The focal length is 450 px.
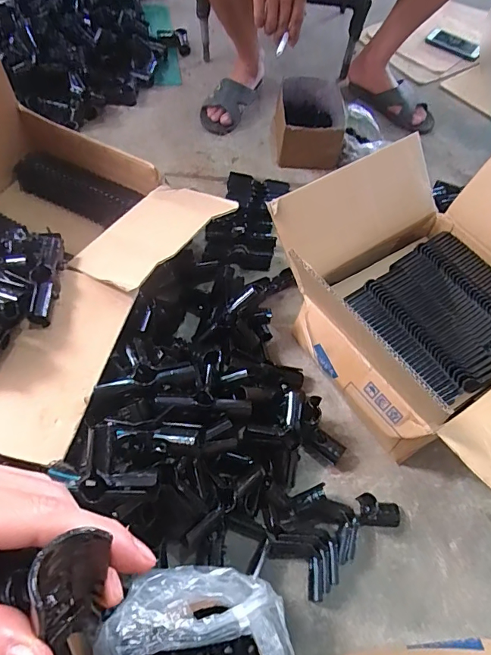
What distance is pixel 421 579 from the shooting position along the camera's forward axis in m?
0.596

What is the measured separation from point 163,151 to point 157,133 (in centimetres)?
7.3

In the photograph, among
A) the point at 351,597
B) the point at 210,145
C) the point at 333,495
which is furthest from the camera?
the point at 210,145

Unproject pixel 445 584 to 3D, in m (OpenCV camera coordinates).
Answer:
(0.266, 0.340, 0.594)

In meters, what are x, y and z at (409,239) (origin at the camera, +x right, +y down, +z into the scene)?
(0.293, -0.156, 0.799)

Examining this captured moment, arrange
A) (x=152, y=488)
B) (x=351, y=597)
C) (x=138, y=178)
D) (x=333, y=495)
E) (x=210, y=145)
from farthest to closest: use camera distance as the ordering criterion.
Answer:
1. (x=210, y=145)
2. (x=138, y=178)
3. (x=333, y=495)
4. (x=351, y=597)
5. (x=152, y=488)

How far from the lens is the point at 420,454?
695mm

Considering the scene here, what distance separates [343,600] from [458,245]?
1.901 feet

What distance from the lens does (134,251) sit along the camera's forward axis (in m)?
0.632

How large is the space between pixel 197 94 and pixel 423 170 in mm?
638

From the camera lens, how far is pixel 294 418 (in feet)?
2.091

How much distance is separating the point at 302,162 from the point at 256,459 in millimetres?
667

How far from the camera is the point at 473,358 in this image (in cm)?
65.0

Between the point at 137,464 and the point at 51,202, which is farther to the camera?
the point at 51,202

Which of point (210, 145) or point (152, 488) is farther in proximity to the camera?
point (210, 145)

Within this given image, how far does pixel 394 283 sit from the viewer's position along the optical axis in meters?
0.714

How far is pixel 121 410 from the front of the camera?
1.804 feet

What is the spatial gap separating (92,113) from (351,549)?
1.009m

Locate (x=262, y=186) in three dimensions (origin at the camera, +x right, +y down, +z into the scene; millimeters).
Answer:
(35, -292, 930)

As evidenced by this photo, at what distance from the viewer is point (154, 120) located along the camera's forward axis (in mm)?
1058

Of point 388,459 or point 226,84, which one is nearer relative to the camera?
point 388,459

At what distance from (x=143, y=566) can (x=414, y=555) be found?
21.77 inches

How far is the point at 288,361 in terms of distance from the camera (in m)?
0.752
